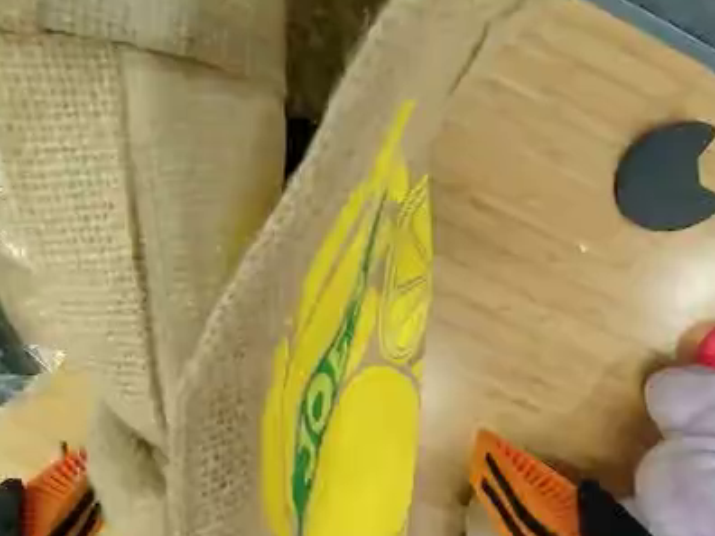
How far would I have to move to get from the spot at pixel x=38, y=222 to the bag located at x=336, y=493 in a straight line?
(A) 194 centimeters
(B) 44 centimeters
(C) 21 centimeters
(D) 92 centimeters
C

Camera-wise, the bag located at x=336, y=493 or the spot at pixel x=103, y=74, which is closer?
(A) the bag located at x=336, y=493
(B) the spot at pixel x=103, y=74
B

Compute the norm of the vector from the spot at pixel x=611, y=116 to the spot at pixel x=103, y=74.
(A) 63 centimeters
(B) 37 centimeters
B

